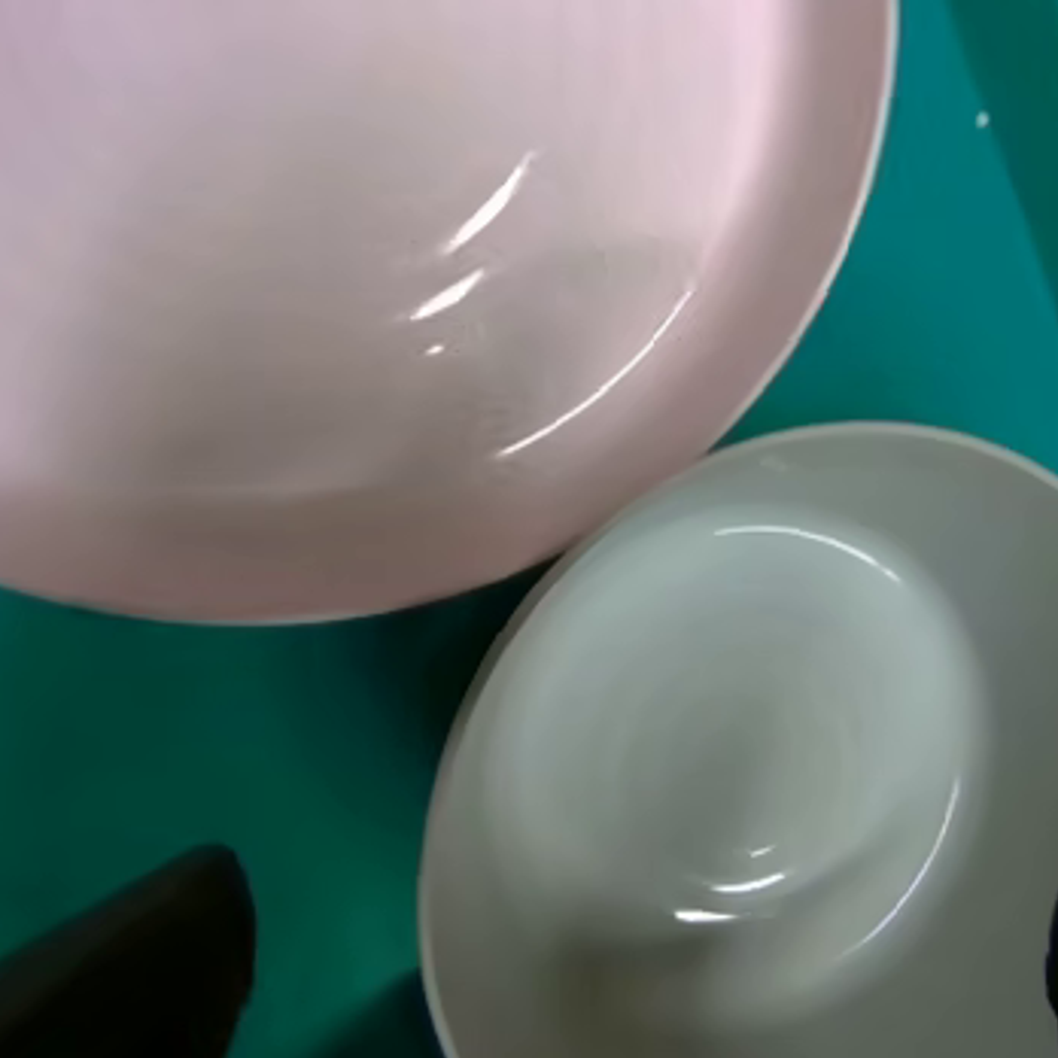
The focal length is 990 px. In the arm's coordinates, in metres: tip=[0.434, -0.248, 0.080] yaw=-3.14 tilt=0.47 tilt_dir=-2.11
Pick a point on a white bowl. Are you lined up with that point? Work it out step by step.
White bowl: pixel (840, 703)
Spot straight below the gripper: (542, 725)
Gap right in the picture ≈ 0.054 m
Gap up in the picture ≈ 0.002 m
Picture right, in the arm's axes = (cos(yaw), sin(yaw)) = (cos(-3.14), sin(-3.14)) = (-1.000, -0.002)
Picture up, in the arm's axes = (-sin(yaw), cos(yaw)) = (0.002, -1.000)
Move = gap right × picture right + gap up × picture up = 0.054 × (-1.000, -0.002) + 0.002 × (0.002, -1.000) = (-0.054, -0.002) m
New position = tip + move = (0.434, -0.248) + (-0.054, -0.002) = (0.380, -0.250) m
Distance to move = √((-0.054)² + (-0.002)²) = 0.054 m
Lined up (within 0.02 m)? 0.054 ≥ 0.02, so no
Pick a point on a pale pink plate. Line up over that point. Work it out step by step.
Pale pink plate: pixel (223, 305)
Spot straight below the gripper: (542, 725)
Gap right in the picture ≈ -0.049 m
Gap up in the picture ≈ 0.067 m
Picture right, in the arm's axes = (cos(yaw), sin(yaw)) = (cos(-3.14), sin(-3.14)) = (-1.000, -0.002)
Picture up, in the arm's axes = (-sin(yaw), cos(yaw)) = (0.002, -1.000)
Move = gap right × picture right + gap up × picture up = -0.049 × (-1.000, -0.002) + 0.067 × (0.002, -1.000) = (0.049, -0.067) m
New position = tip + move = (0.434, -0.248) + (0.049, -0.067) = (0.483, -0.315) m
Distance to move = √(0.049² + (-0.067)²) = 0.083 m
Lined up already (within 0.02 m)? 0.083 ≥ 0.02, so no
